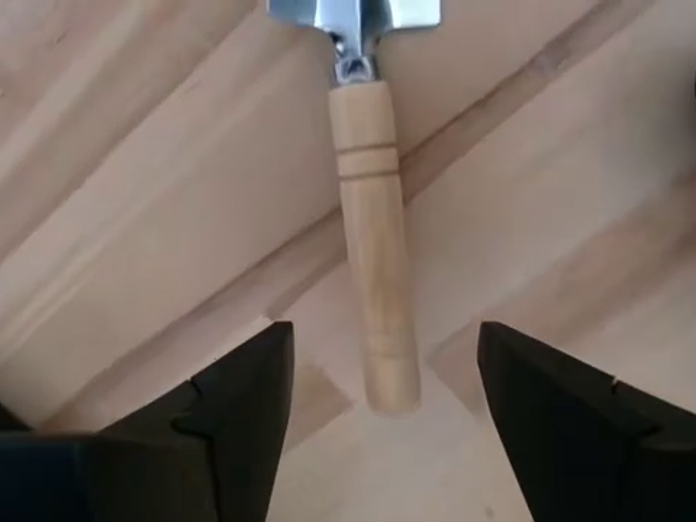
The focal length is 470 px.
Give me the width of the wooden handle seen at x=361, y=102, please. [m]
0.016 meters.

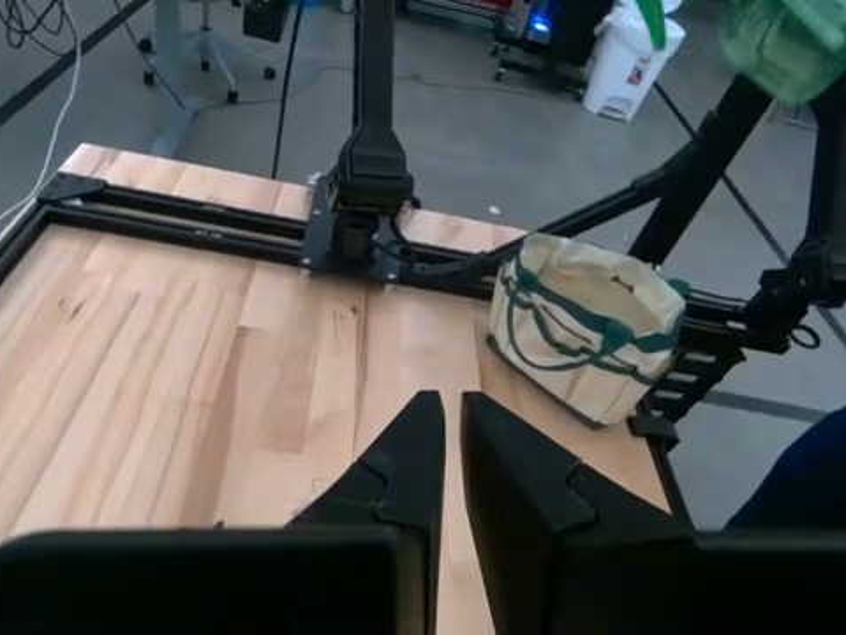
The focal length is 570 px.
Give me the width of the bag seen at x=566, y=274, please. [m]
0.192 meters.

